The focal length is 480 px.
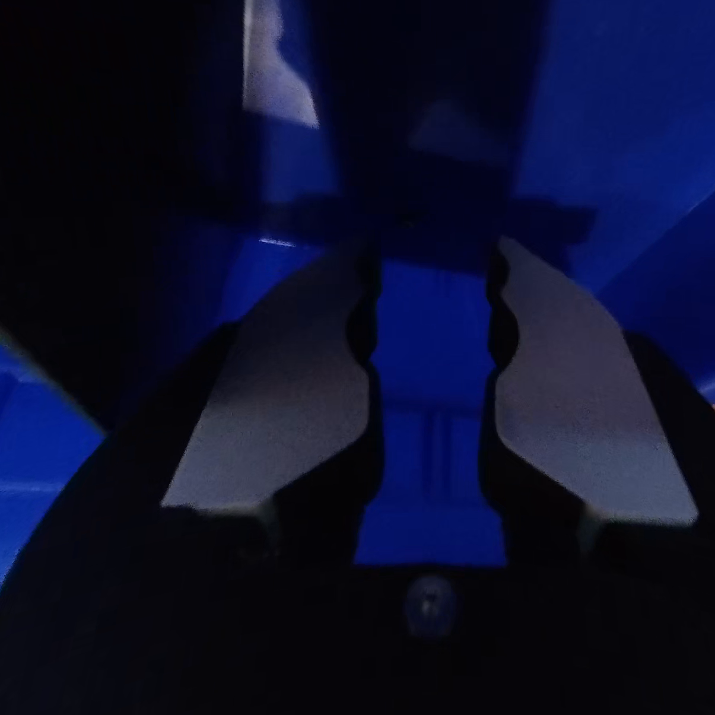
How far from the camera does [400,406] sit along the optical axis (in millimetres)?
153

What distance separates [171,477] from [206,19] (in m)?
0.072

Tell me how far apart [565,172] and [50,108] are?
4.44 inches

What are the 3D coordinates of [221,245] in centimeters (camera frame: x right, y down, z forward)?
(-3.6, -3.2, 13.5)

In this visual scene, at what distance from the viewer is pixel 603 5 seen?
0.076m

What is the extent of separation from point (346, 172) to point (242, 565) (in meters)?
0.097

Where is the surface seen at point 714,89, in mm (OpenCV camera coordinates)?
(81, -60, 88)

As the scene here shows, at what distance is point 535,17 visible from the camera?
0.080 meters

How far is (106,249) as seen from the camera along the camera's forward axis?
70 mm

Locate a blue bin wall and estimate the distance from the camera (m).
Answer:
(431, 418), 0.153 m

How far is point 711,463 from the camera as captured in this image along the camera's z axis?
65mm

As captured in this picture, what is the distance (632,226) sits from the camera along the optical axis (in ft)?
0.443

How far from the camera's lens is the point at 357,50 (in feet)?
0.304

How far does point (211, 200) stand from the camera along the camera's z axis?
4.49 inches
